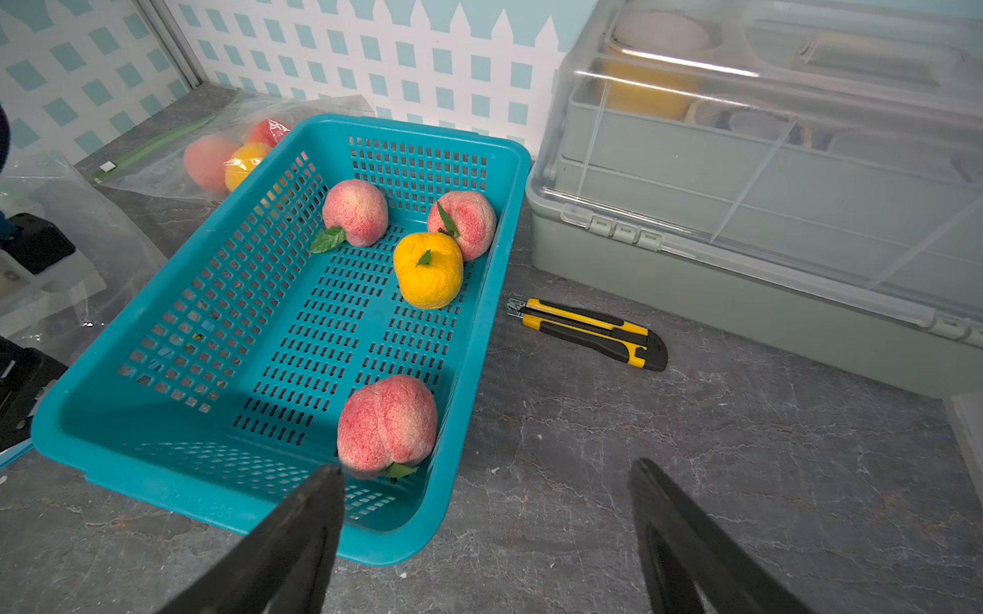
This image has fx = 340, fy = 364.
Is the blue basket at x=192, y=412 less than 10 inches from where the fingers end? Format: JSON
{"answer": false}
